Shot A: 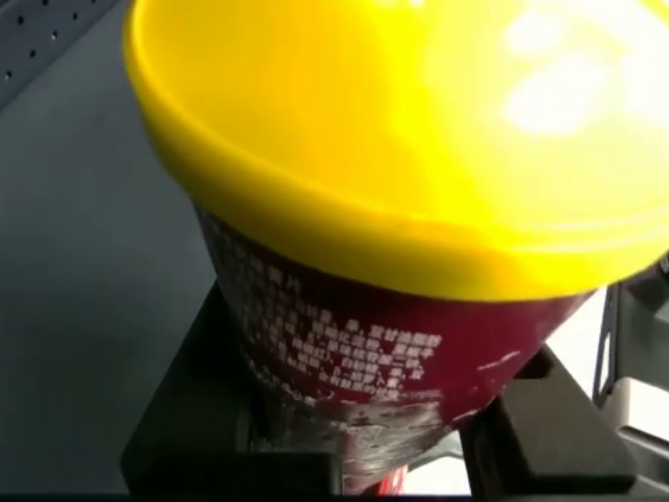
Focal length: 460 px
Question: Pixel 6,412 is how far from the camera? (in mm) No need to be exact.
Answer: 203mm

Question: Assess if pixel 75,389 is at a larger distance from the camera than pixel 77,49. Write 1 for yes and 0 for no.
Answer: 0

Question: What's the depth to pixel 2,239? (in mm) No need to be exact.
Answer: 248mm

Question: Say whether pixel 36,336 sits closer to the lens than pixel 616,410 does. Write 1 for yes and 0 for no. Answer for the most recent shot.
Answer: 1

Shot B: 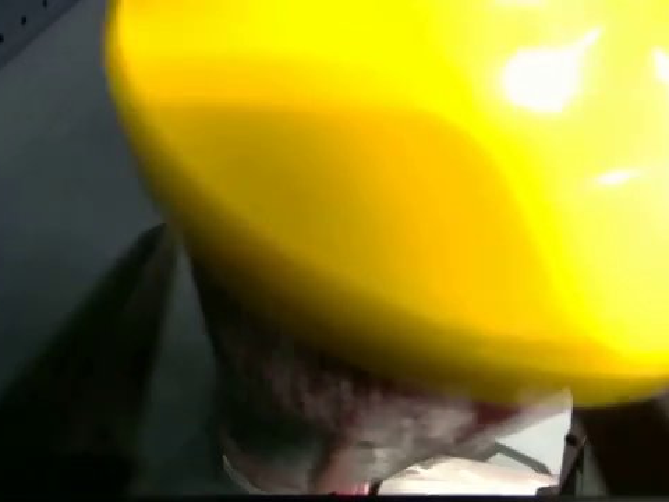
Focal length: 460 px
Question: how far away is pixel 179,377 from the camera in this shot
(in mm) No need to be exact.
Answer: 219mm

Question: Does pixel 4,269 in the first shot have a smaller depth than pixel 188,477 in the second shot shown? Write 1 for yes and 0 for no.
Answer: 0

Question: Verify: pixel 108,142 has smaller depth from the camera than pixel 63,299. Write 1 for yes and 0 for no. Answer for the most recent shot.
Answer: 0

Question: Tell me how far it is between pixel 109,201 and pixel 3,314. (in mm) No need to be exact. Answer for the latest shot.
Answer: 83mm

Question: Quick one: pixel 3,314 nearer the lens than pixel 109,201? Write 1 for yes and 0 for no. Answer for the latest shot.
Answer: 1

